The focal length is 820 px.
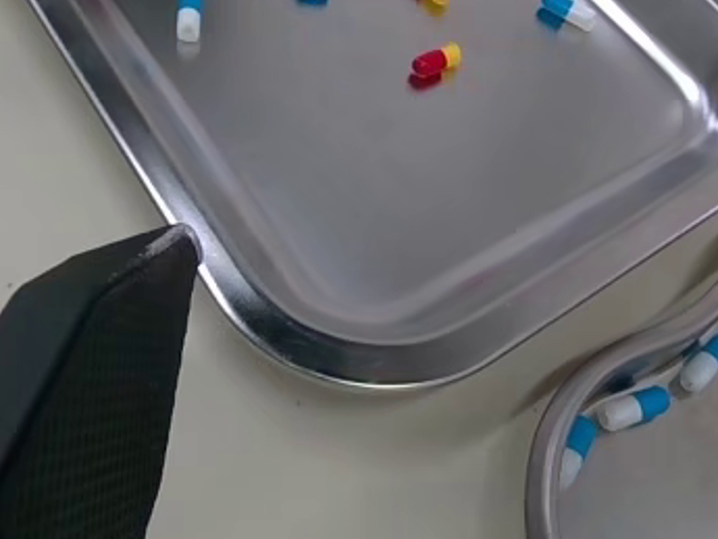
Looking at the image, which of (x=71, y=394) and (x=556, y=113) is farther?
(x=556, y=113)

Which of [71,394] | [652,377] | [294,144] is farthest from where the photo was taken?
[294,144]

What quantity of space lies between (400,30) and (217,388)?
0.456 feet

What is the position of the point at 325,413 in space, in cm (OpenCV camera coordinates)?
(-0.8, 3.5, 20.5)

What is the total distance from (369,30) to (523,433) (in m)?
0.143

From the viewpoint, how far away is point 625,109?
0.887ft

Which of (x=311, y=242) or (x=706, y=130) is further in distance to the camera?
(x=706, y=130)

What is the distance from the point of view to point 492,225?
240 mm

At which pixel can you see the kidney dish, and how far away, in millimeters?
(712, 496), 207 millimeters

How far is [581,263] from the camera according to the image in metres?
0.207

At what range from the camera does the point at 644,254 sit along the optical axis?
0.212 metres

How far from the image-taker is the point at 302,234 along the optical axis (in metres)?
0.229

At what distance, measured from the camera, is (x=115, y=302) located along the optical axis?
0.257 ft

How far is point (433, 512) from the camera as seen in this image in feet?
0.647

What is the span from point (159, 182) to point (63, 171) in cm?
4.2

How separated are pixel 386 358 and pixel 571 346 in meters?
0.064

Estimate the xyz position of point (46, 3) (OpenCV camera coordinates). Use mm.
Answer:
(-86, -73, 223)

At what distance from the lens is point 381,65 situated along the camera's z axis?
26.4 cm
